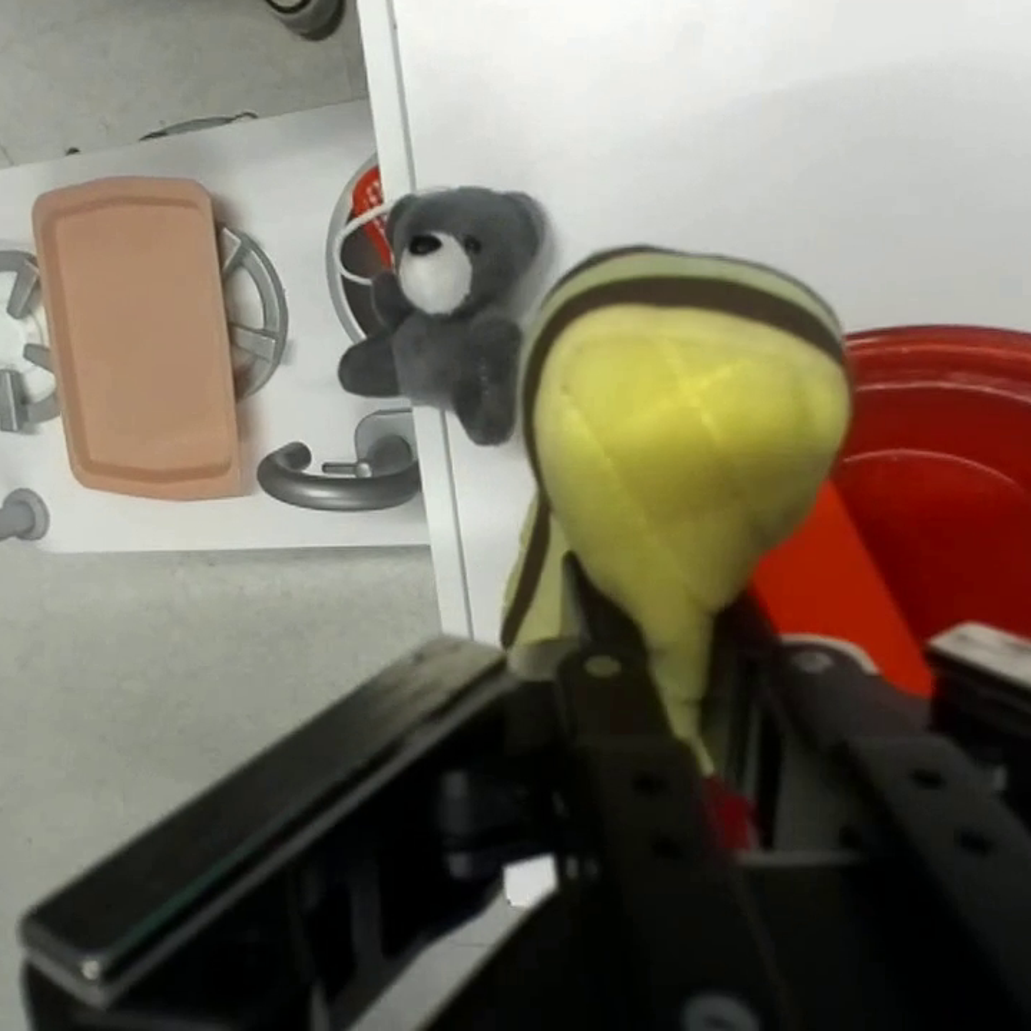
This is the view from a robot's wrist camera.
What is the maximum extent of the flat salmon-pink tray? Reply in plain English.
Answer: 0.220 meters end to end.
Please determine how far apart the flat salmon-pink tray at column 136, row 344 and the small grey plush bear at column 450, row 299 are. Reply in plain English.
Answer: They're about 0.543 meters apart.
Which is the far one, the small grey plush bear or the flat salmon-pink tray? Reply in plain English.
Answer: It would be the flat salmon-pink tray.
